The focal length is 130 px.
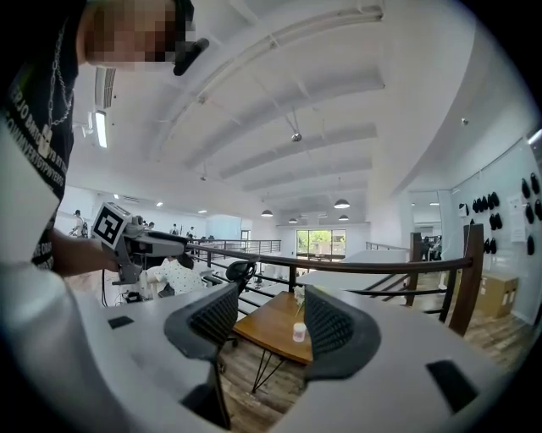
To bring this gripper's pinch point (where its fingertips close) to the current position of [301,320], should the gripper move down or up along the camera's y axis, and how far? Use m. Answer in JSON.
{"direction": "down", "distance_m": 0.529}

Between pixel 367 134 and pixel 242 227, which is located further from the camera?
pixel 242 227

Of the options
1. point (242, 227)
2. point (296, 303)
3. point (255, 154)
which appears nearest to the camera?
point (296, 303)

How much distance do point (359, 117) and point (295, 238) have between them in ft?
18.518

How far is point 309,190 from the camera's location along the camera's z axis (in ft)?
18.538

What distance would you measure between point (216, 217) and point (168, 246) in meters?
6.129

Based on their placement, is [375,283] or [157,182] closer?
[375,283]

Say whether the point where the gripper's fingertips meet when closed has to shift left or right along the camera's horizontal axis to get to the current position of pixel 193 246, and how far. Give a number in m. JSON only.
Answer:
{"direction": "left", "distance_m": 1.367}

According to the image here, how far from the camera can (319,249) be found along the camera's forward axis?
6308 millimetres

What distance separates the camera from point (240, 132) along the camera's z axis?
263.0 cm

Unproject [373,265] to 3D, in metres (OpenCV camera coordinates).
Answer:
(0.767, 0.340, 0.778)

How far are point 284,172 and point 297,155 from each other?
1146 millimetres

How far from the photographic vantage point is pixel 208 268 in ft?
5.503

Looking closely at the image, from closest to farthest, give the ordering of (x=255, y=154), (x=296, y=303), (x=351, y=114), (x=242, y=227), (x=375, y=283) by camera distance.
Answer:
(x=296, y=303), (x=375, y=283), (x=351, y=114), (x=255, y=154), (x=242, y=227)

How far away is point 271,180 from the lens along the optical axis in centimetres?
531.6

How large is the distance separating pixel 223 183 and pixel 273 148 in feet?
9.601

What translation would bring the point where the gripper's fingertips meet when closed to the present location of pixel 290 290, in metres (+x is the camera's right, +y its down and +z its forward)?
(0.201, 0.602, 0.999)

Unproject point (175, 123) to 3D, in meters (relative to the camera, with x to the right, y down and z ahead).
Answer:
(-1.926, -1.996, 1.889)

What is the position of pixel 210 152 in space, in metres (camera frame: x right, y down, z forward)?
(-1.749, -1.996, 3.314)

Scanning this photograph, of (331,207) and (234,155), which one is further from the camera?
(331,207)

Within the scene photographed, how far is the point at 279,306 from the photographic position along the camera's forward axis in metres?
0.792

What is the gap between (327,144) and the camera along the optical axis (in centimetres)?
294.8

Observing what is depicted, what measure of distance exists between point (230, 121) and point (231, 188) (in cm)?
343.8

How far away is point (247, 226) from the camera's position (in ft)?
19.602

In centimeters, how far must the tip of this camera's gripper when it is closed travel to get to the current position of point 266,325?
70.6

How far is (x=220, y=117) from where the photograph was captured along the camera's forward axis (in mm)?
2232

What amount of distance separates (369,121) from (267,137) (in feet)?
8.355
